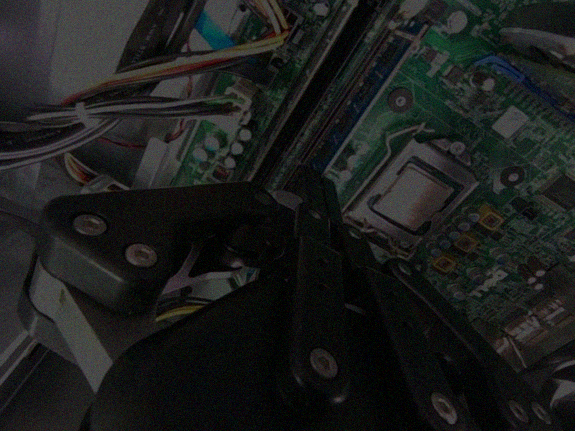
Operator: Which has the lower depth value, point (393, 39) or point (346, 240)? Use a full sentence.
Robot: Out of point (393, 39) and point (346, 240), closest to the camera is point (346, 240).
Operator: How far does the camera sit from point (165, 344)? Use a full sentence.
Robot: The distance from the camera to point (165, 344) is 61 mm.
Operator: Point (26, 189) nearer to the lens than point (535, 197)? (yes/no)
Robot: yes
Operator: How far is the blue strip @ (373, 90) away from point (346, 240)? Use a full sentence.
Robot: A straight line from the blue strip @ (373, 90) to point (346, 240) would be 83 mm long.
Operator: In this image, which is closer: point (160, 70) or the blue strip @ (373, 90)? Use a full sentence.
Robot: Weighing point (160, 70) against the blue strip @ (373, 90) for camera distance, the nearer is point (160, 70).
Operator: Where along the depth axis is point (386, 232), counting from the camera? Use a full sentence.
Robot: Point (386, 232) sits 206 mm from the camera.
